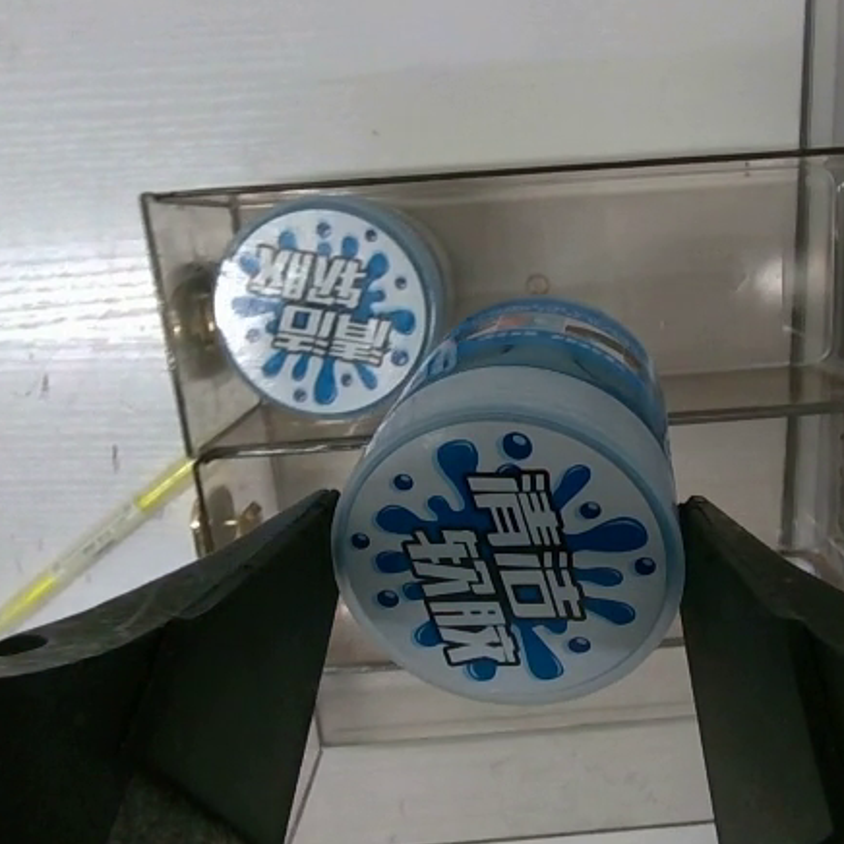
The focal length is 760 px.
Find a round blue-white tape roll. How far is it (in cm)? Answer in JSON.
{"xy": [330, 287], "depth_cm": 21.3}
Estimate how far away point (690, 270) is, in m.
0.287
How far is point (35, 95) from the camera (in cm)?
26.3
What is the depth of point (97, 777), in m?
0.066
